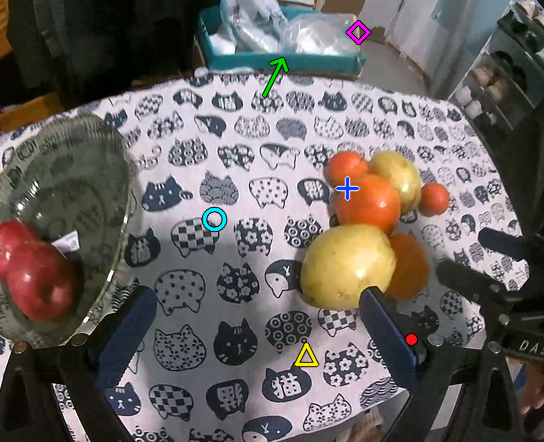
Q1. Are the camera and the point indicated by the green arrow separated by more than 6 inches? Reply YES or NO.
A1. YES

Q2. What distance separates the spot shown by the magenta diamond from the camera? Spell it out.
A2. fifteen inches

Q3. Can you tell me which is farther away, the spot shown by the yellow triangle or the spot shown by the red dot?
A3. the spot shown by the yellow triangle

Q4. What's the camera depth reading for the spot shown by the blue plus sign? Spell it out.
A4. nine inches

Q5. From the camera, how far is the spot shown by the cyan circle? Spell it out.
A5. eight inches

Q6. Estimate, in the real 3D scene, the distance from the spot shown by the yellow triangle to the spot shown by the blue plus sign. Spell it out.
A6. six inches

